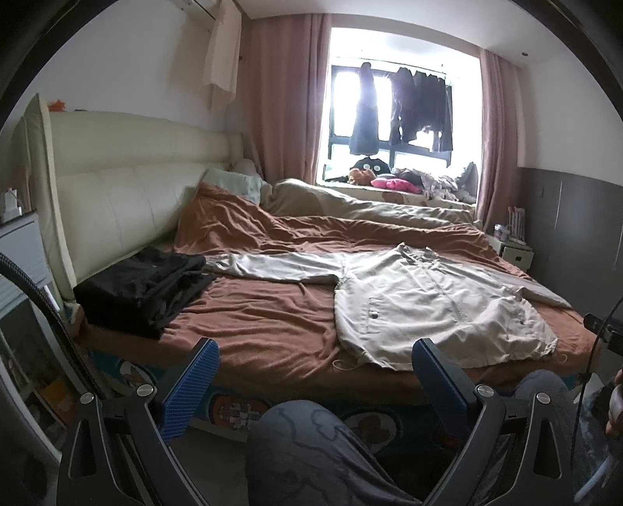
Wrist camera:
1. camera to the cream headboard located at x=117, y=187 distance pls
approx. 647 mm
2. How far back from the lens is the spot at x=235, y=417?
approx. 445 mm
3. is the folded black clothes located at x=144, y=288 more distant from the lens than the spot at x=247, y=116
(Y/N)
N
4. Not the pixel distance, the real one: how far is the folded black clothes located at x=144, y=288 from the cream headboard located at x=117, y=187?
approx. 592 mm
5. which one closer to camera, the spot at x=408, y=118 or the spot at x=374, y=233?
the spot at x=374, y=233
